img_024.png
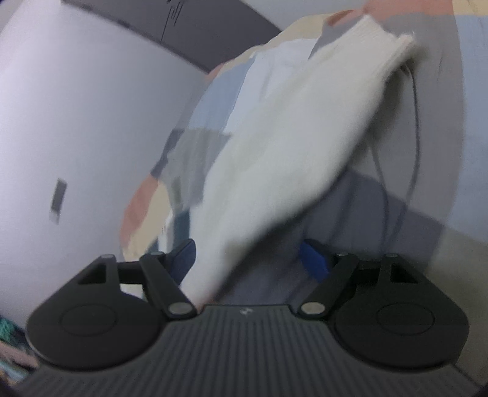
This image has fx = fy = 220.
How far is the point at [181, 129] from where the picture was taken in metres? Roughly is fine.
around 0.6 meters
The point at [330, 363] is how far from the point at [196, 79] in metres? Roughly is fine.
around 1.9 meters
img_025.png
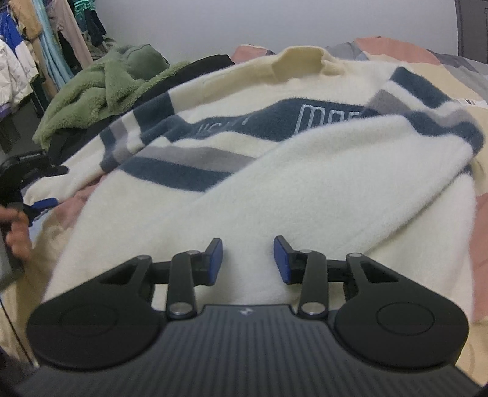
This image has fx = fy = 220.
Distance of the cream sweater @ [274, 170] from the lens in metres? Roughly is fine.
around 0.2 meters
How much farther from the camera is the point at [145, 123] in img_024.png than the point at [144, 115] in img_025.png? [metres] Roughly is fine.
1.1 meters
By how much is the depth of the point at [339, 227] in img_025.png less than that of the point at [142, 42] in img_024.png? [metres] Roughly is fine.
1.2 meters
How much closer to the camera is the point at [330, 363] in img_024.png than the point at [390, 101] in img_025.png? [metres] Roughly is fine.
0.2 meters
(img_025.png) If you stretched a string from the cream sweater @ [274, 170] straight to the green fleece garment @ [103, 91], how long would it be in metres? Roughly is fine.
around 0.6 meters
